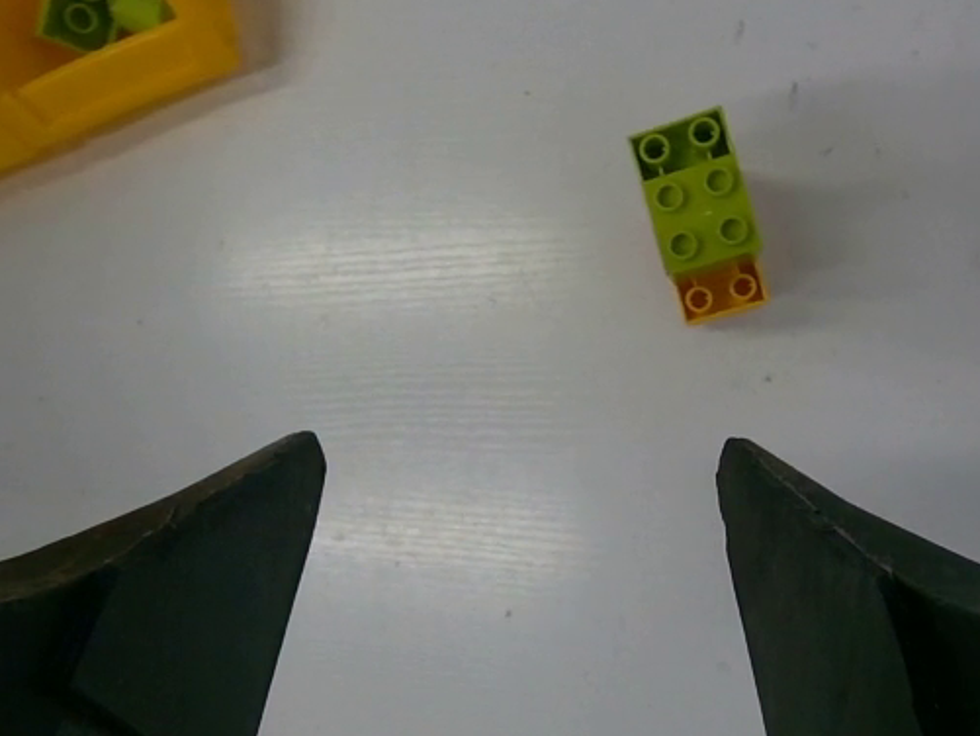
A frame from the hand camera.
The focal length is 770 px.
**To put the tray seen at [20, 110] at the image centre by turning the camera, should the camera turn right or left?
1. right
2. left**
2. left

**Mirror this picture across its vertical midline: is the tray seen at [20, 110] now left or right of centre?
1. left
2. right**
2. right

